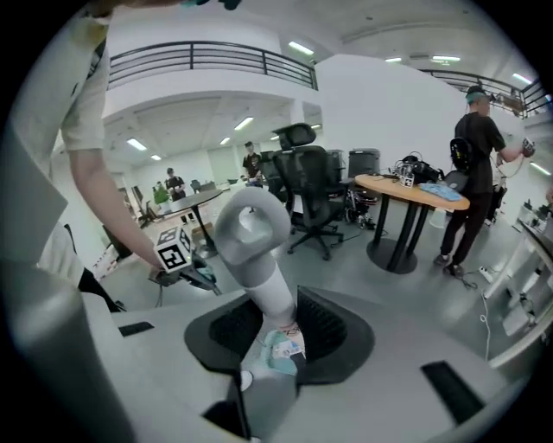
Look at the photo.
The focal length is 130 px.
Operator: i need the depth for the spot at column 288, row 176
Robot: 116.4 centimetres
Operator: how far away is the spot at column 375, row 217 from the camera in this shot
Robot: 191.0 centimetres
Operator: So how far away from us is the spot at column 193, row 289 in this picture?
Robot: 113.5 centimetres
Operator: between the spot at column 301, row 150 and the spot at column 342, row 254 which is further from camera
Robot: The spot at column 342, row 254
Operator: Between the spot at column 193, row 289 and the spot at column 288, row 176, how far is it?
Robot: 148.3 centimetres
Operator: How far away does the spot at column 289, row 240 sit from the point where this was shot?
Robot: 169.7 centimetres
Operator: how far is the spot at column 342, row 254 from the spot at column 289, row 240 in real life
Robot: 67.4 centimetres
